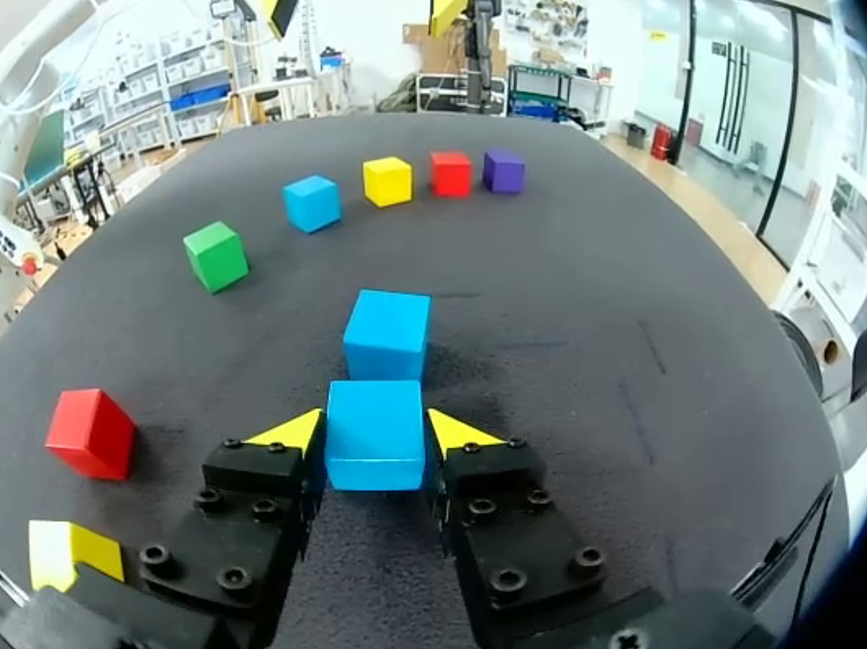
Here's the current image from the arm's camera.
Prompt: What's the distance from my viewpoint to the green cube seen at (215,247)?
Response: Roughly 18.5 cm from the viewpoint.

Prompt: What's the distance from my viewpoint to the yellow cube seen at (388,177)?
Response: Roughly 26.3 cm from the viewpoint.

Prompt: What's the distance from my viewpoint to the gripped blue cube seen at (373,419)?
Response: Roughly 9.6 cm from the viewpoint.

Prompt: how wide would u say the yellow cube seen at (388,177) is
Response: About 3.9 cm across.

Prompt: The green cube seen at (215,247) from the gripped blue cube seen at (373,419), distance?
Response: roughly 14.6 cm

